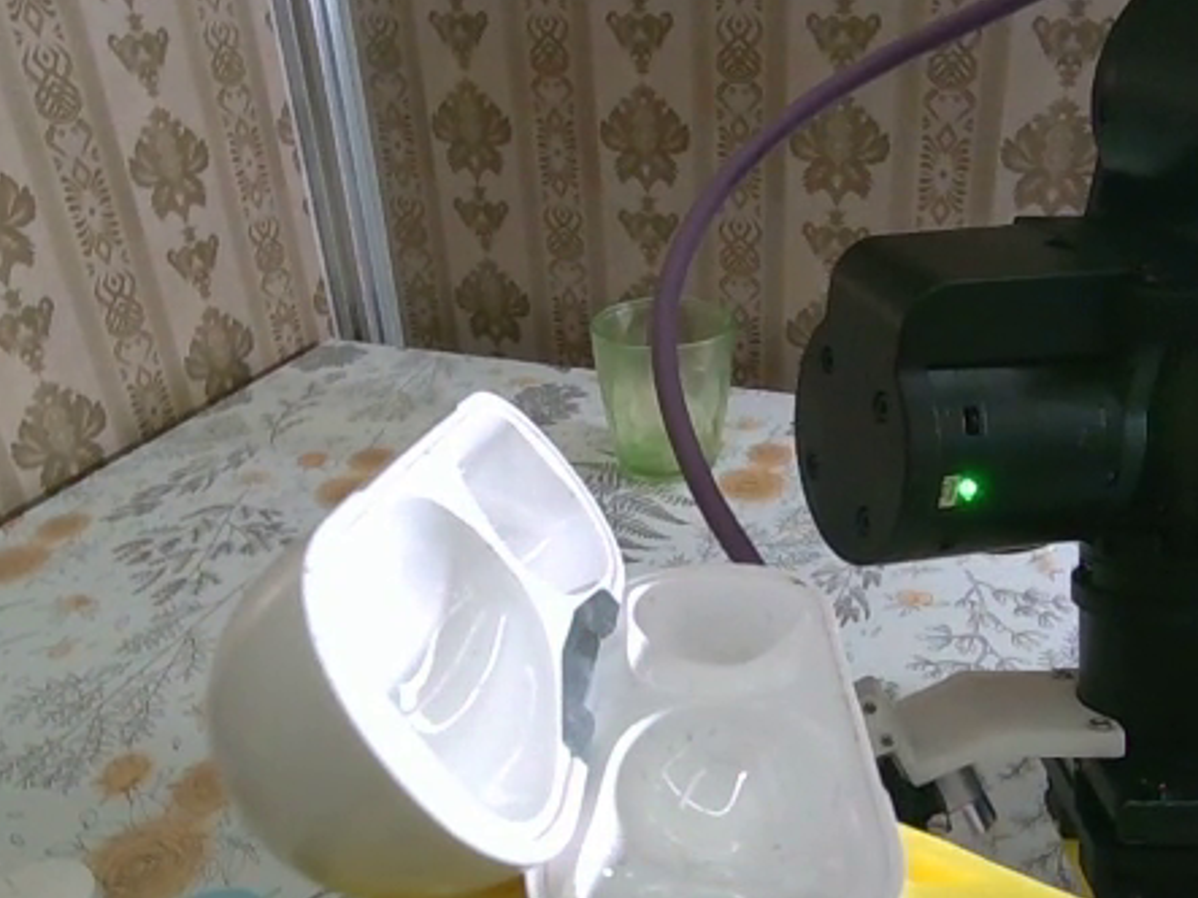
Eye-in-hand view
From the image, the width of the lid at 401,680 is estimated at 23 millimetres.
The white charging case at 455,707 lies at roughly 63 millimetres from the camera.
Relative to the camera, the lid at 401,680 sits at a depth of 60 millimetres.
